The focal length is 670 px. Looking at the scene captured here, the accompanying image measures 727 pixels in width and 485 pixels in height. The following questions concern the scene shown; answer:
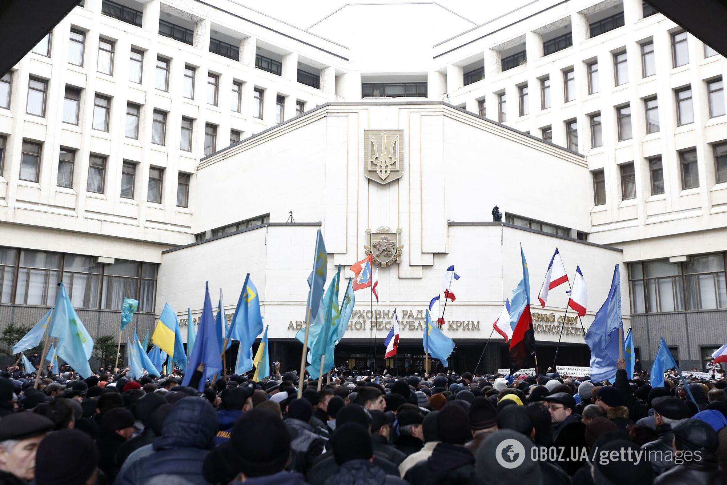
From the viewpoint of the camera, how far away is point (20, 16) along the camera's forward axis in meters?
8.88

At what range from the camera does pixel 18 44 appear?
31.3ft

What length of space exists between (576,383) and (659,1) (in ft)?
25.9

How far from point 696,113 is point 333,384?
29.4 meters

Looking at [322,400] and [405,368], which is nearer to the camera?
[322,400]

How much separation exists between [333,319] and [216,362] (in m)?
5.45

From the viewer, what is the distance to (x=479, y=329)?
93.3 ft

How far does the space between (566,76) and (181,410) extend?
38.5 m

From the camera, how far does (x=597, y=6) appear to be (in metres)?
37.3

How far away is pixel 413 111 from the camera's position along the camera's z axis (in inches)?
1192

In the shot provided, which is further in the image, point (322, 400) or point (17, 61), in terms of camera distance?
point (17, 61)

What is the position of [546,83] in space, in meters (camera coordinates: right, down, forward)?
(10.84, -9.42, 39.84)

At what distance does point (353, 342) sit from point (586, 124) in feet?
61.8

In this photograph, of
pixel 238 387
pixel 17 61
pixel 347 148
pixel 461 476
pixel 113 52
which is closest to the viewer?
pixel 461 476

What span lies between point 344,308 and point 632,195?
2488cm

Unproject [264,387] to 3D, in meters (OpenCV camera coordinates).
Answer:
(-1.48, 2.16, 10.05)

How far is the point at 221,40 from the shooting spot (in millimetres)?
41500

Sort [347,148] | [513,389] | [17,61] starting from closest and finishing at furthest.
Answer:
[513,389], [17,61], [347,148]

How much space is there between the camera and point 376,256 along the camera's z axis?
29156 millimetres

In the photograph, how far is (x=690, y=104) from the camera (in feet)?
112

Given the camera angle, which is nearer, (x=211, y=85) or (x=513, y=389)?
(x=513, y=389)

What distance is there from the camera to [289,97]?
4291 centimetres

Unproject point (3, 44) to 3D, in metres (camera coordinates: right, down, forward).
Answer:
(-5.07, -2.78, 9.47)
